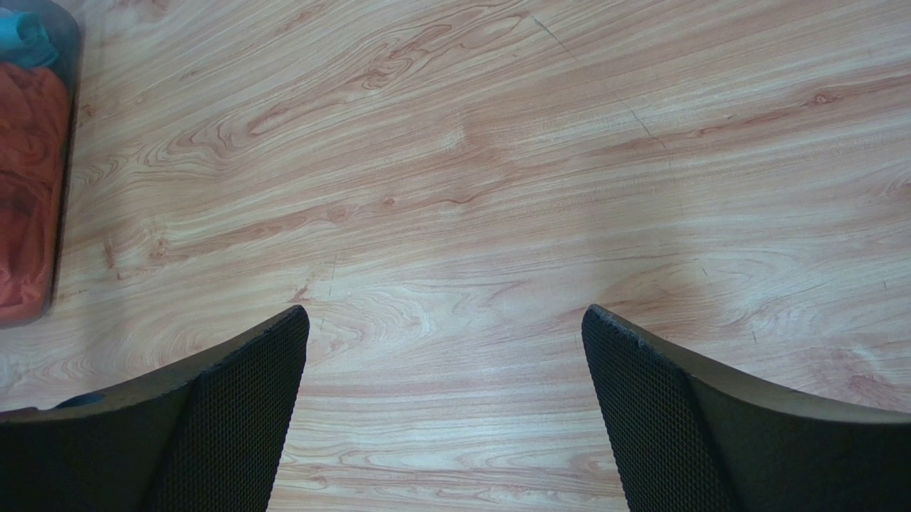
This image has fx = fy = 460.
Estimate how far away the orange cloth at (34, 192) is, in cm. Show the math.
Physical size ~ 28.7 cm
Opposite edges: (34, 69), (34, 317)
Size in the image = 317 - 69 = 248 px
Depth = focal length * physical size / size in the image = 460 * 28.7 / 248 = 53.2 cm
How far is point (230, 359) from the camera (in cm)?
9.7
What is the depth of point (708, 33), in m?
0.254
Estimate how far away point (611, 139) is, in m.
0.274
